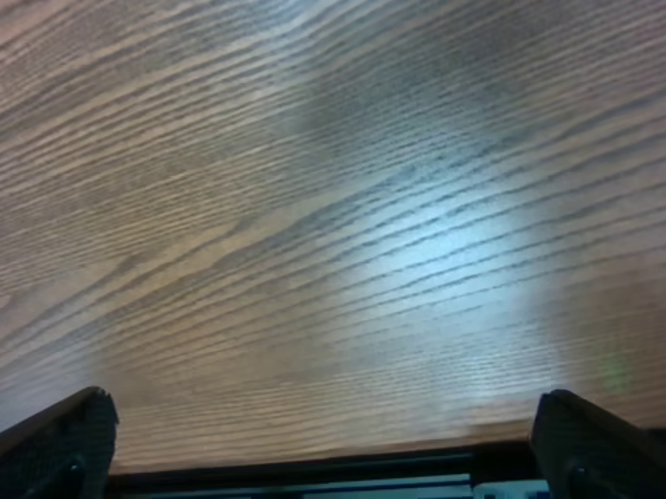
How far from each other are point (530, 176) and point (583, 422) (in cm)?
13.0

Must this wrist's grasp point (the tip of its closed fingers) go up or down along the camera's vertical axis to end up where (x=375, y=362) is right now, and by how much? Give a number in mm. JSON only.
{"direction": "down", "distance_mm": 33}

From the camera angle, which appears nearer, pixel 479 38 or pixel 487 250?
pixel 479 38

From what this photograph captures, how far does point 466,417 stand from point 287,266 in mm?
153

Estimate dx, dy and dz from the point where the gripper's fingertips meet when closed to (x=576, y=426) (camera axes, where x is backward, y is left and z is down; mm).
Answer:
(13, -46, -2)

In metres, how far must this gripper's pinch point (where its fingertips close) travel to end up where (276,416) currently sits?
0.238

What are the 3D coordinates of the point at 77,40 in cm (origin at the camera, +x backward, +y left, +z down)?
(-18.4, 10.7, -8.7)

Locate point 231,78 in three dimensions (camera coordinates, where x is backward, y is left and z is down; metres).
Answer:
(-0.183, 0.042, -0.070)

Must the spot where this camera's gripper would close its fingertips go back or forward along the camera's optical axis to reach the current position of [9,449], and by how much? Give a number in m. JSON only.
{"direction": "back", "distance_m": 0.031}

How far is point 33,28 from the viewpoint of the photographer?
0.601 ft

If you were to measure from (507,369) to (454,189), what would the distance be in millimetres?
119

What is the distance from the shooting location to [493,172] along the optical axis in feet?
0.622

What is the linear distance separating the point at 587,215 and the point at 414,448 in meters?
0.199

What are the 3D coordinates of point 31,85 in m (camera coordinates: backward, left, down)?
(-0.198, 0.136, -0.074)

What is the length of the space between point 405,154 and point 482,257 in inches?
2.50

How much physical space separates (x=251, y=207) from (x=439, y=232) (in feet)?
0.294

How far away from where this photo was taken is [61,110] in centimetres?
20.3

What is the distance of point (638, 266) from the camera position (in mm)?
204

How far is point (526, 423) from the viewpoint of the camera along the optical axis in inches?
10.96

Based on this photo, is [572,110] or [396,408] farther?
[396,408]

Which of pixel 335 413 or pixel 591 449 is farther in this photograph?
pixel 335 413

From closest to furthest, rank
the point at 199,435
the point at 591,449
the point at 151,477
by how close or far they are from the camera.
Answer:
the point at 591,449, the point at 199,435, the point at 151,477

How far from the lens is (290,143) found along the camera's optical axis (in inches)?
7.72

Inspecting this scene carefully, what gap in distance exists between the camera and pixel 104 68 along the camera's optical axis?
18.9 cm

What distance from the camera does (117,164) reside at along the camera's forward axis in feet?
0.706

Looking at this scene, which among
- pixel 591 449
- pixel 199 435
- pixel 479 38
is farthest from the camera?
pixel 199 435

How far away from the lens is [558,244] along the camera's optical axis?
20.4 cm
